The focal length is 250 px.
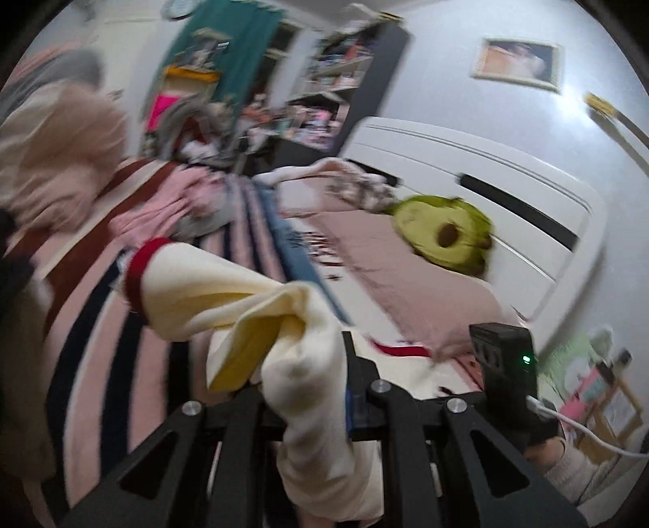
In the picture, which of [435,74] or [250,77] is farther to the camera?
[250,77]

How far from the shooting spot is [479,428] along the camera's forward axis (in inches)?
2.13

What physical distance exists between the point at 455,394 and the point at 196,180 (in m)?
0.67

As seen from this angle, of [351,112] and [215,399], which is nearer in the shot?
[215,399]

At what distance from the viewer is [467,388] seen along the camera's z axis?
0.36 metres

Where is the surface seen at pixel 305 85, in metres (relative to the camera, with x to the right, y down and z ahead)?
(-0.188, -1.965, 2.050)

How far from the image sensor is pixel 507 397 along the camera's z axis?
13.0 cm

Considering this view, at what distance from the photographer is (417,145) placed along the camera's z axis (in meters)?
1.02

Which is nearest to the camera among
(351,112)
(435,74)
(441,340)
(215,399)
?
(215,399)

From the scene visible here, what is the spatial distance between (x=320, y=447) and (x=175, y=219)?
0.50 meters

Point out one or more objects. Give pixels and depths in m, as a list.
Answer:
- shelves (325, 94): 1.580 m

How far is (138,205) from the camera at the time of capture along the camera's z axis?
0.51 meters

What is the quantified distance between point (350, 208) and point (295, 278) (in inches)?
19.56

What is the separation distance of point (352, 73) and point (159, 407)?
6.769 feet

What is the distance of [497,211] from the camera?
27.06 inches

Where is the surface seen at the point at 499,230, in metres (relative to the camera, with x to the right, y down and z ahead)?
(0.595, -0.149, 0.678)

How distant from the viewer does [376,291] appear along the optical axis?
21.68 inches

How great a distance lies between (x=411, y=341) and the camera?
41.3cm
